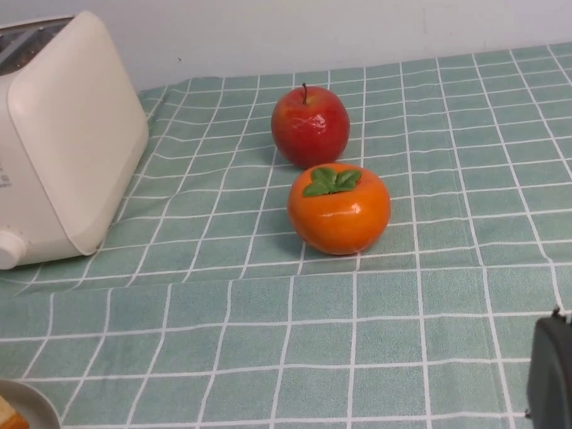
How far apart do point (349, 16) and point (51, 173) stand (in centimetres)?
44.7

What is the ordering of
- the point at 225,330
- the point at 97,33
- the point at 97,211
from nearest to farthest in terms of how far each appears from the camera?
the point at 225,330 → the point at 97,211 → the point at 97,33

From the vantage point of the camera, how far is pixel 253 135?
69.3 cm

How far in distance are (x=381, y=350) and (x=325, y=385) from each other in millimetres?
46

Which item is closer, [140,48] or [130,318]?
[130,318]

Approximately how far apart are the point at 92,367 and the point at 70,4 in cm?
56.1

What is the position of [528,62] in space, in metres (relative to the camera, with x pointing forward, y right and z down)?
(0.699, 0.305, -0.193)

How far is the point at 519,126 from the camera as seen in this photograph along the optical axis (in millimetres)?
584

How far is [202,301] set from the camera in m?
0.456

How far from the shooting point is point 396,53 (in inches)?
30.48

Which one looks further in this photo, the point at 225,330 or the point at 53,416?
the point at 225,330

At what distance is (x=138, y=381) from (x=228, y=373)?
6.5cm

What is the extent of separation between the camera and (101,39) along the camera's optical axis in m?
0.606

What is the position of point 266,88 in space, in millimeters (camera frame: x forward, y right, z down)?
(798, -26, -174)

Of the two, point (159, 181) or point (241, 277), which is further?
point (159, 181)

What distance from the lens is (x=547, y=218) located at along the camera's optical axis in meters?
0.459

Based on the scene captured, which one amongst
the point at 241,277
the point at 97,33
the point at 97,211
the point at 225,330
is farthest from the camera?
the point at 97,33

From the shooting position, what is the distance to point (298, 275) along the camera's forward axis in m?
0.447

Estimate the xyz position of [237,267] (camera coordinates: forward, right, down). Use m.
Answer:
(0.500, -0.042, 0.046)

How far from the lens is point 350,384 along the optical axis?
1.216ft

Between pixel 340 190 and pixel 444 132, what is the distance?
0.693 ft

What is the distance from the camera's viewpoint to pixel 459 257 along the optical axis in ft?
1.462

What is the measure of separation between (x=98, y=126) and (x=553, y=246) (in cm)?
42.4
